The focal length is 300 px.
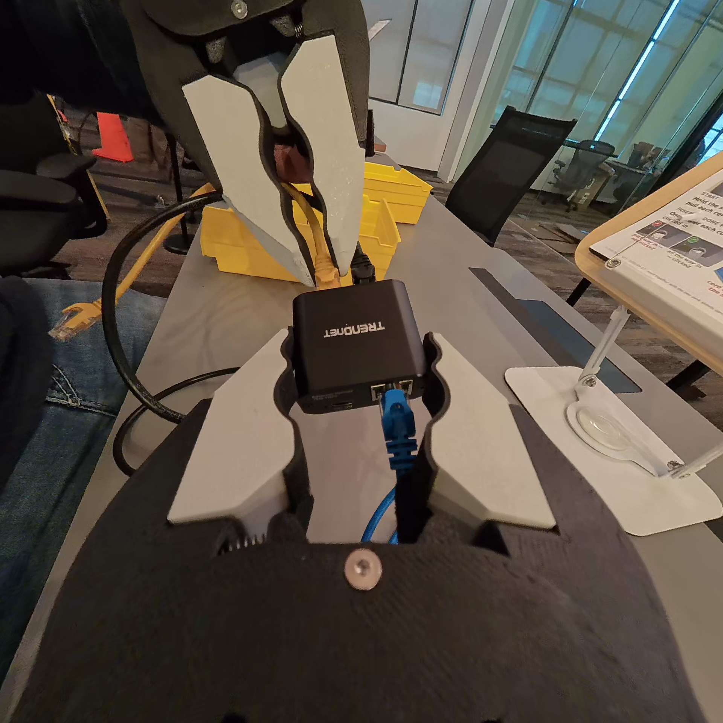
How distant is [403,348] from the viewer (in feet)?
0.388

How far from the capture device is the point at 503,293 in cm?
63.6

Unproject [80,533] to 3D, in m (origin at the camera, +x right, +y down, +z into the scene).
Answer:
(-0.198, 0.121, 0.213)

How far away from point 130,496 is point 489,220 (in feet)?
4.683

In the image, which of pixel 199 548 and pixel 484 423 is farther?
pixel 484 423

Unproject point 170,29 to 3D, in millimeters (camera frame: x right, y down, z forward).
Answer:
(-73, -127, 116)

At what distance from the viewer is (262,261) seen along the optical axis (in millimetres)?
475

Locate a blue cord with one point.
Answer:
(397, 426)

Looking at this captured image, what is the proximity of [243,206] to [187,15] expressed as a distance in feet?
0.219

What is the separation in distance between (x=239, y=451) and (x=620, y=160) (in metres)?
7.231

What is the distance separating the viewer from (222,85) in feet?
0.407

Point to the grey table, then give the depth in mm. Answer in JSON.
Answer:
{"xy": [450, 273], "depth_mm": 660}

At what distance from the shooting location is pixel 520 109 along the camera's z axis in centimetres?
453.8

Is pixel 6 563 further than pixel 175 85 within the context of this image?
Yes

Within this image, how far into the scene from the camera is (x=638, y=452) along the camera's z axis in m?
0.362

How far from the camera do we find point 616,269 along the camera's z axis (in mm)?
311

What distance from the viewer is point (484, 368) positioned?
439 millimetres

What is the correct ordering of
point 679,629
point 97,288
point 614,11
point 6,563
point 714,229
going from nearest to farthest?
point 6,563 < point 679,629 < point 714,229 < point 97,288 < point 614,11

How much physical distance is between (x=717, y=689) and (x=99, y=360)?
60.4cm
